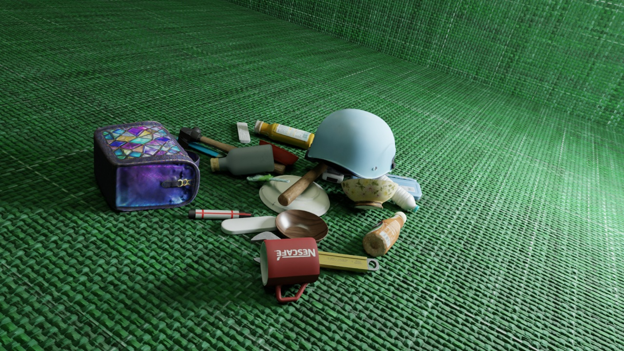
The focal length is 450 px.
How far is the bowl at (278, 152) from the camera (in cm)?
125.1
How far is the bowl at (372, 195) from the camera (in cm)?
113.1
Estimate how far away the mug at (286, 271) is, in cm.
83.8
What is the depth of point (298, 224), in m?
0.976
